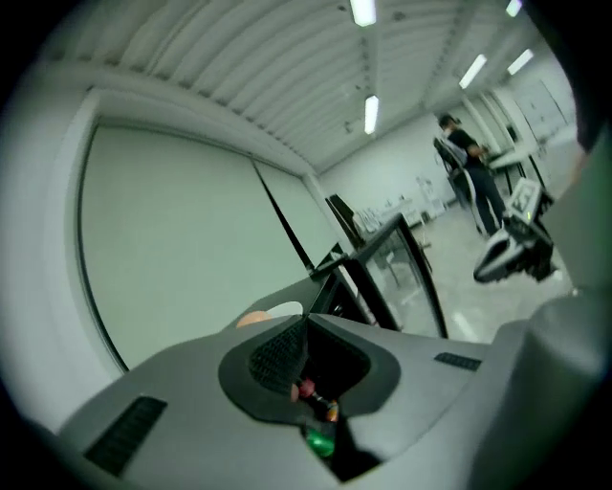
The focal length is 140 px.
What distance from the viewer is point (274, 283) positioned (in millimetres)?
1144

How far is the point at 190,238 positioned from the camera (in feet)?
2.380

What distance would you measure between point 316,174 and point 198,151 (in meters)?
3.351

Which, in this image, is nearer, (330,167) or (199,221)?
(199,221)

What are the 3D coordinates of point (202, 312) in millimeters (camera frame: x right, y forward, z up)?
(-514, 598, -337)

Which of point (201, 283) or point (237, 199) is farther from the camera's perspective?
point (237, 199)

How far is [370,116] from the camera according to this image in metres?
1.947

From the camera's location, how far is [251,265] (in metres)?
1.031

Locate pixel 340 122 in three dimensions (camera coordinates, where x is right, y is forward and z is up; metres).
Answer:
(0.726, 2.377, 2.503)

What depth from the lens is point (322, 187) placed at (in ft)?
13.187

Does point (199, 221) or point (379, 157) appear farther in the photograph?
point (379, 157)

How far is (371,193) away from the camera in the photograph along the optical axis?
11.893 feet

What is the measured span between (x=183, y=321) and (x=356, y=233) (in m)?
3.320

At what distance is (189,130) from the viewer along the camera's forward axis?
0.926 meters

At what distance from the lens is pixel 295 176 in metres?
3.017

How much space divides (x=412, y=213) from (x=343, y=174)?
215.1cm

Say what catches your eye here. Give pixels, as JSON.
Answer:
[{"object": "plate", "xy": [279, 312]}]

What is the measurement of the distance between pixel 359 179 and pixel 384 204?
979 millimetres
